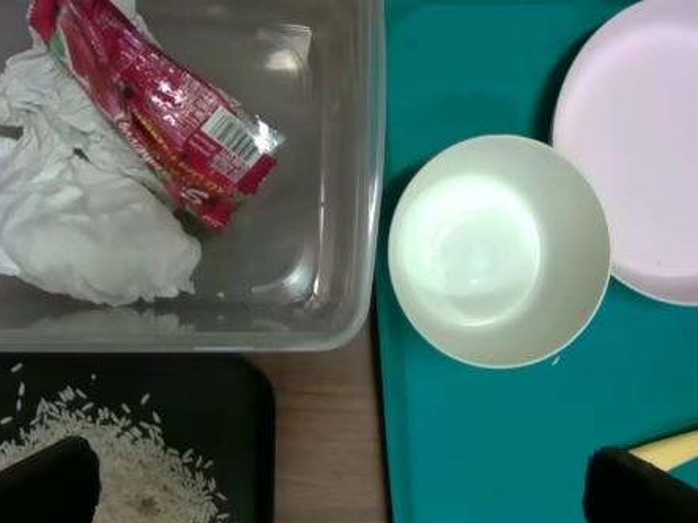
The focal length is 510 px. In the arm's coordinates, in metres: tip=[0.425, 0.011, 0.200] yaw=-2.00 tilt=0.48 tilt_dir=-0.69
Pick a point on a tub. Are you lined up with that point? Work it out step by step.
Tub: at (297, 207)
Going straight down, the gripper lands at: (294, 347)
Offset right in the picture ≈ 0.001 m
Offset up in the picture ≈ 0.081 m
Picture right, in the arm's axes = (cos(yaw), sin(yaw)) = (cos(-2.00), sin(-2.00)) = (-0.416, -0.909)
Picture up, in the arm's axes = (-sin(yaw), cos(yaw)) = (0.909, -0.416)
Move = offset right × picture right + offset up × picture up = 0.001 × (-0.416, -0.909) + 0.081 × (0.909, -0.416) = (0.073, -0.035) m
New position = tip + move = (0.425, 0.011) + (0.073, -0.035) = (0.498, -0.024) m
Distance to move = √(0.073² + (-0.035)²) = 0.081 m
Lined up (within 0.02 m)? 0.081 ≥ 0.02, so no
